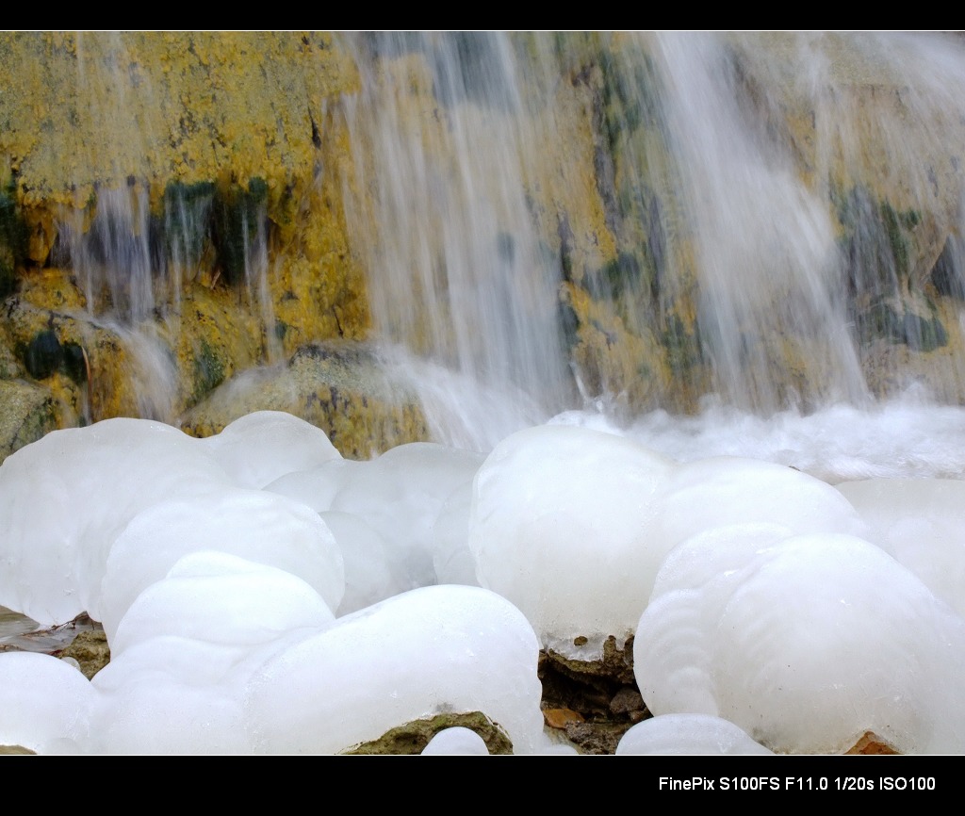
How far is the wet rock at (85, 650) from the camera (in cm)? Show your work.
Edge pixels: (65, 659), (100, 628)
Physical span: about 11.1 cm
Span in pixels = sqrt((100 - 65)^2 + (659 - 628)^2) = 47 px
Focal length: about 1020 px
Depth = focal length * physical span / span in pixels = 1020 * 11.1 / 47 = 240.9 cm
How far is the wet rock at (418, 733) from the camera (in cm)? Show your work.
Edge pixels: (343, 753), (513, 753)
Physical span: about 27.7 cm
Span in pixels = 513 - 343 = 170 px
Depth = focal length * physical span / span in pixels = 1020 * 27.7 / 170 = 166.2 cm
